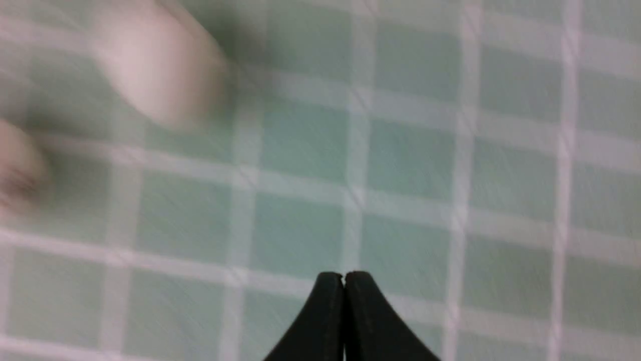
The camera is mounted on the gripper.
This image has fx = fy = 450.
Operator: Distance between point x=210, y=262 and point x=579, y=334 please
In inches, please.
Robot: approx 8.1 inches
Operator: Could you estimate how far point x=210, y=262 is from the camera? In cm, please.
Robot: Estimated at 24.5 centimeters.
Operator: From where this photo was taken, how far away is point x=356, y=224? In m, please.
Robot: It's roughly 0.253 meters from the lens.
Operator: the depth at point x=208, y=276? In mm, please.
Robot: About 244 millimeters.
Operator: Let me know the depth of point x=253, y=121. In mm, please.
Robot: I'd say 259 millimeters.
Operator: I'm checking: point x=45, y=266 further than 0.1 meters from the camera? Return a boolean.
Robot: true
